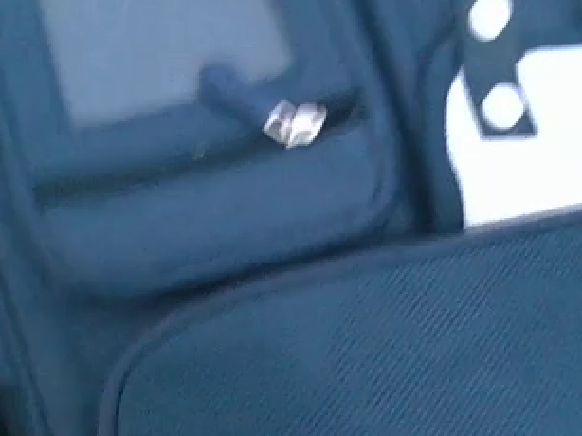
**What's the spatial distance between the point at (507, 40) and the point at (414, 122) (centimeters)? Format: JSON**
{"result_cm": 4.6}

**What's the spatial distance between the point at (42, 309) and the point at (103, 207) (centimeters)? Format: JSON**
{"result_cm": 3.5}

**Can you measure the point at (467, 67) to the point at (18, 12) (centimeters)? Format: JSON**
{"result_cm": 14.5}

**How far does the point at (414, 122) lie from the point of view of this shot (centimeters)? Format: JSON**
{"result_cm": 24.4}

**Give me the range from the camera to the point at (507, 40). Give it in centimeters. Format: JSON**
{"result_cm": 25.6}

**What distance separates the point at (260, 253) from the camera (centimeters)? Format: JSON**
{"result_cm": 22.3}

**Less than 10 cm between the lens and the point at (18, 12)? Format: JSON**
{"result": false}

